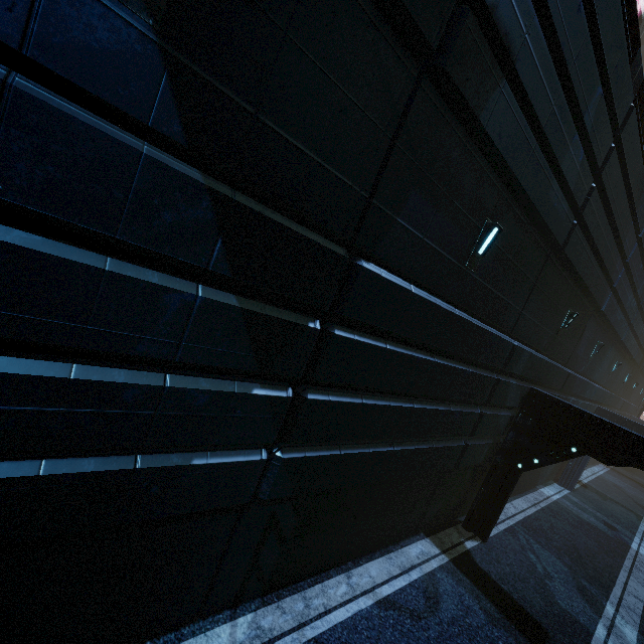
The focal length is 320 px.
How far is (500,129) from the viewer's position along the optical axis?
4.82 metres

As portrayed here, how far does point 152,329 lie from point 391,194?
3326 mm

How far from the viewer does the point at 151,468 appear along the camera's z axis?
3.34m

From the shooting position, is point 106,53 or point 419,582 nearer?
point 106,53

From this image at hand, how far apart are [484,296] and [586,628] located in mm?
8904

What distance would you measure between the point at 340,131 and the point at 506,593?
11.0 metres

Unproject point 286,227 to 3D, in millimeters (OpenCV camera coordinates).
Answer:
(-368, -970, 3320)

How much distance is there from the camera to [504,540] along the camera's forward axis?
1041 centimetres

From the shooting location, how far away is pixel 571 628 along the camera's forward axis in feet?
25.7

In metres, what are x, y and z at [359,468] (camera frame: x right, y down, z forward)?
(0.66, 2.58, 5.67)

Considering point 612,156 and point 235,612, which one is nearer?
point 235,612

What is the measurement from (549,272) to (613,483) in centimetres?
2524

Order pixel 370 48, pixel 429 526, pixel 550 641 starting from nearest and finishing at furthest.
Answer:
pixel 370 48 → pixel 550 641 → pixel 429 526

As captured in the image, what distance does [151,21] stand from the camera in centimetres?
237

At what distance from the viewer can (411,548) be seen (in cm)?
830

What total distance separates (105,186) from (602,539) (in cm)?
1999

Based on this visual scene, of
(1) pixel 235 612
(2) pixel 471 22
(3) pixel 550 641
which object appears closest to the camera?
(2) pixel 471 22

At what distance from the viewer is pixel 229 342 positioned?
11.1ft

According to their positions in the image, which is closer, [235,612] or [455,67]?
[455,67]

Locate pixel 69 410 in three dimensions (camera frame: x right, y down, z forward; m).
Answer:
(-2.13, 0.74, 2.72)

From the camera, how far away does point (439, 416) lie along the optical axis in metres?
6.80

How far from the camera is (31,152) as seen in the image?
210 cm

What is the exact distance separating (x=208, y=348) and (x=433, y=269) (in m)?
3.82
